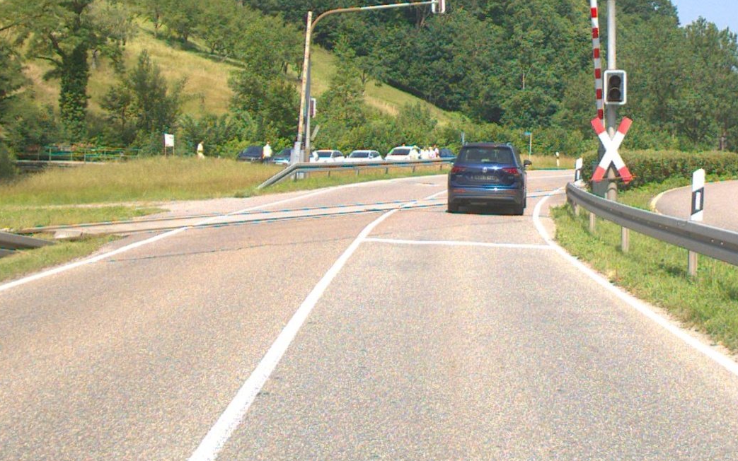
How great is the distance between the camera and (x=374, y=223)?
22763 mm

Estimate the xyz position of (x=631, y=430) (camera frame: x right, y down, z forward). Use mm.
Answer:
(1481, 1079, 6420)

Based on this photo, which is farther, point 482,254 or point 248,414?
point 482,254

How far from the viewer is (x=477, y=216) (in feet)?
84.3

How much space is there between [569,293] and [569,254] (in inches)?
201

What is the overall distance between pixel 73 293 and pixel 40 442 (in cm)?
581

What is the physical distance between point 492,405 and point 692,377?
68.3 inches

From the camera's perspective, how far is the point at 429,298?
11.9 meters

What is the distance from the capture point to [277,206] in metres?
28.6

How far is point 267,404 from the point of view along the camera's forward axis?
6995mm

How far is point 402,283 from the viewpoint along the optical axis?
13.3 metres

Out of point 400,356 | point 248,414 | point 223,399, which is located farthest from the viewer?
point 400,356

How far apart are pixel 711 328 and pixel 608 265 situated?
518 cm

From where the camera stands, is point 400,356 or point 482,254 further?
point 482,254

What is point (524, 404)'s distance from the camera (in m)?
7.08

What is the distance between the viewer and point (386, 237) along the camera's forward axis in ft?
62.9

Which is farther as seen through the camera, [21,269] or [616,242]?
[616,242]

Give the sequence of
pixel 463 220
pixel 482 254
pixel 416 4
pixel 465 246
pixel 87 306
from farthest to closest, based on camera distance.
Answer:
pixel 416 4
pixel 463 220
pixel 465 246
pixel 482 254
pixel 87 306

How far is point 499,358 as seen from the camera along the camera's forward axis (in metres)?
8.53

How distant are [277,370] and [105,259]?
26.3ft

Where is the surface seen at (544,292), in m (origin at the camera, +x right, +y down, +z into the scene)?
(1.93, 0.65, 12.54)

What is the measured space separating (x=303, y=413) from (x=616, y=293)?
6568mm

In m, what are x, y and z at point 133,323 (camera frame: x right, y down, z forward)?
(-1.98, 0.74, 9.92)
